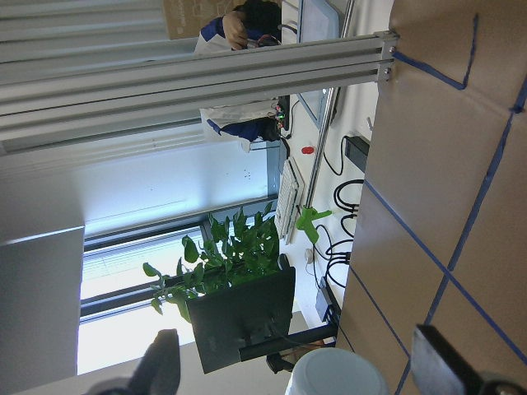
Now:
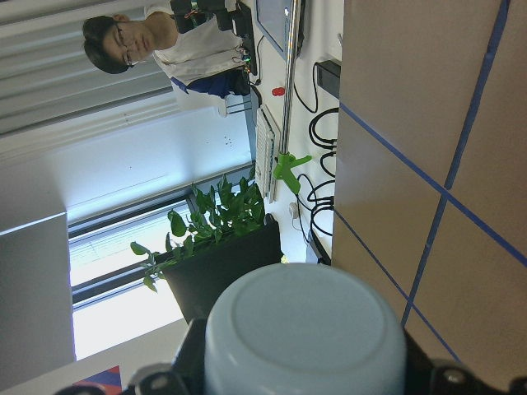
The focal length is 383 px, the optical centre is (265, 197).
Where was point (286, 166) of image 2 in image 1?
[308, 219]
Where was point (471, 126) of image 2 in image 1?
[471, 226]
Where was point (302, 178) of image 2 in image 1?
[320, 228]
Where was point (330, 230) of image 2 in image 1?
[343, 283]
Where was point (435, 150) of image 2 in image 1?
[441, 237]
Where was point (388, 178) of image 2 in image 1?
[400, 251]
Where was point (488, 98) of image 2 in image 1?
[486, 208]
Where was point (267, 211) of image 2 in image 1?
[281, 251]
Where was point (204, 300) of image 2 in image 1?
[218, 333]
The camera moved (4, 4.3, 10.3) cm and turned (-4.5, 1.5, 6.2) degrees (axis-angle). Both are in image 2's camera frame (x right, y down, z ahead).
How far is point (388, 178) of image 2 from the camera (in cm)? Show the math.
Match in image 1: (400, 251)
Lens distortion: small
Without the rotation = (400, 251) rotated by (4.5, -1.5, -6.2) degrees = (391, 206)
Shift in y = 206 - 178 = 28 px
Pixels from centre = 206 - 197 = 9 px
Depth = (focal length · move down - pixels from centre · move ahead) / shift = (383 · 4.3 - 9 · 10.3) / 28 = (1646.9 - 92.7) / 28 = 1554.2 / 28 = 55.5 cm
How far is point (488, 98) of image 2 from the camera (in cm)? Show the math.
Match in image 1: (486, 208)
Lens distortion: small
Without the rotation = (486, 208) rotated by (4.5, -1.5, -6.2) degrees = (472, 155)
Shift in y = 155 - 98 = 57 px
Pixels from centre = 155 - 197 = -42 px
Depth = (focal length · move down - pixels from centre · move ahead) / shift = (383 · 4.3 - (-42) · 10.3) / 57 = (1646.9 - (-432.6)) / 57 = 2079.5 / 57 = 36.5 cm
